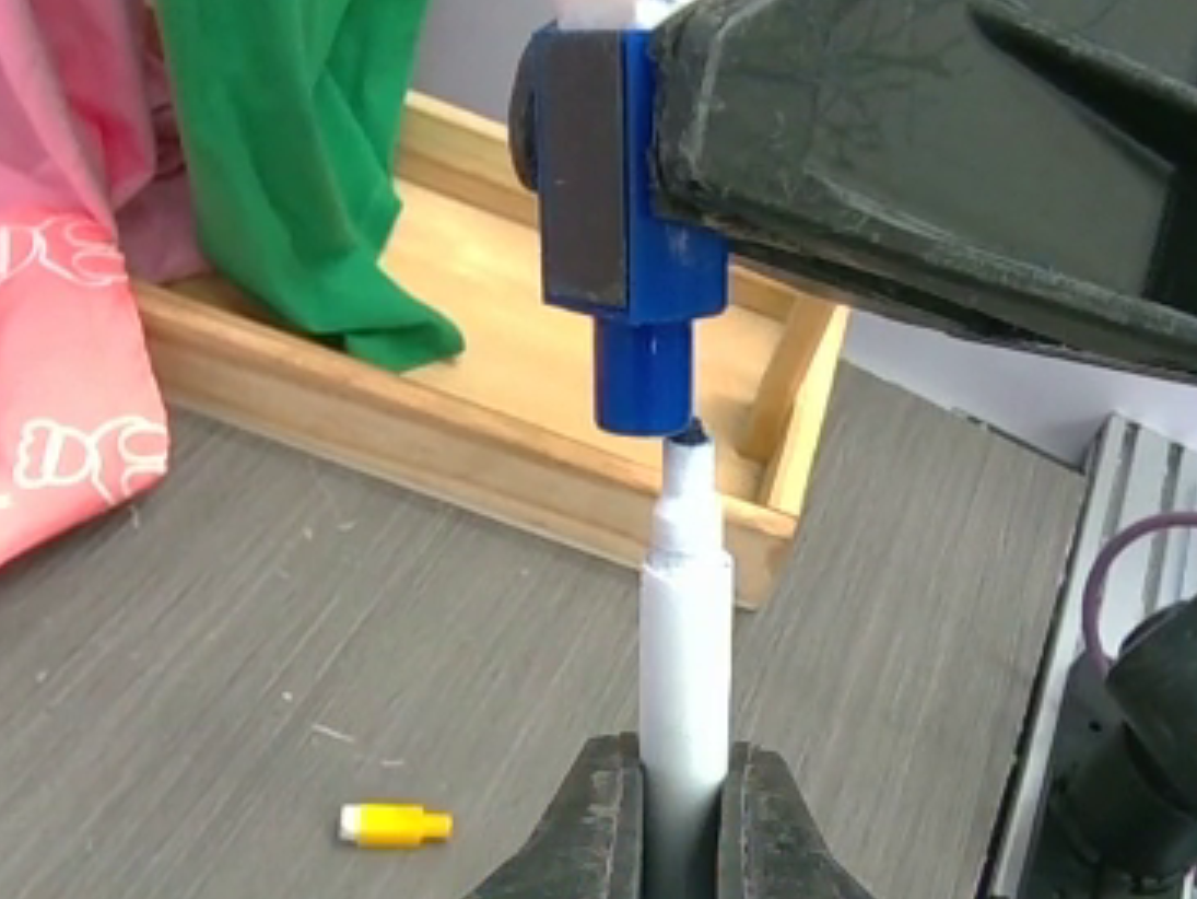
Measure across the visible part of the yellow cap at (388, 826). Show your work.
Actual size ≈ 4.1 cm
Opposite edges: (339, 826), (450, 826)
Apparent size = 450 - 339 = 111 px
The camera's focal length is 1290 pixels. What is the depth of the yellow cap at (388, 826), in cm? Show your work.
Depth = focal length · actual size / apparent size = 1290 · 4.1 / 111 = 47.6 cm
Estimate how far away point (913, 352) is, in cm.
78.0
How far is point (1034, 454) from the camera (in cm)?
75.5
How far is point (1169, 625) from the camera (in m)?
0.48
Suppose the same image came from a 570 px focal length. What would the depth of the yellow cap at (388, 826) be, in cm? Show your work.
Depth = focal length · actual size / apparent size = 570 · 4.1 / 111 = 21.1 cm
